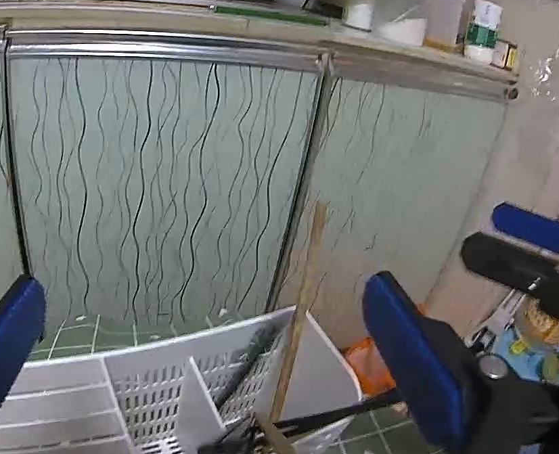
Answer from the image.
**Camera-to-surface at (420, 40) range, in m?**
approx. 0.644 m

**Camera-to-surface at (3, 452) range, in m?**
approx. 0.142 m

**Camera-to-surface at (532, 189) range, in m?**
approx. 0.712 m

**Camera-to-surface at (93, 76) range, in m?**
approx. 0.478 m

**Camera-to-surface at (317, 105) range, in m?**
approx. 0.602 m

